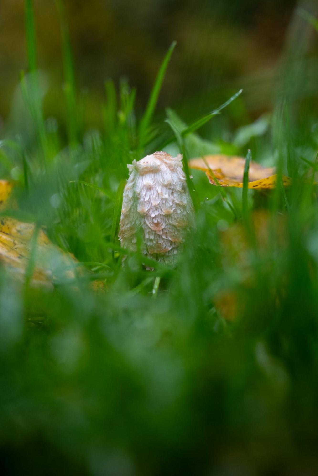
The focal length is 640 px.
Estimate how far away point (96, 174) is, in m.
0.413
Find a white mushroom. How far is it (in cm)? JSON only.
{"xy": [156, 207], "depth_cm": 33.3}
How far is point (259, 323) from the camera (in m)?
0.264
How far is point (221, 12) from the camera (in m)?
0.436
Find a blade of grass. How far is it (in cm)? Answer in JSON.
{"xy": [154, 97], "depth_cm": 44.1}
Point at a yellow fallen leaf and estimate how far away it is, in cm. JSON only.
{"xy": [236, 172], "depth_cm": 40.9}
